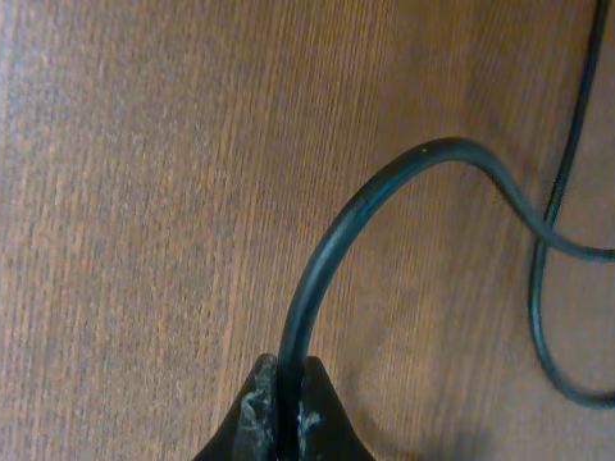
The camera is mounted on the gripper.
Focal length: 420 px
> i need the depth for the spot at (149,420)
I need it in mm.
146 millimeters
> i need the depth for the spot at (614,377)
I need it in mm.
247 millimeters
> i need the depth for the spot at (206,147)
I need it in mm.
156 millimeters
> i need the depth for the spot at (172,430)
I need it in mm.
149 millimeters
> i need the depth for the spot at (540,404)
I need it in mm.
223 millimeters
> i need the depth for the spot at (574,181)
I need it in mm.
236 millimeters
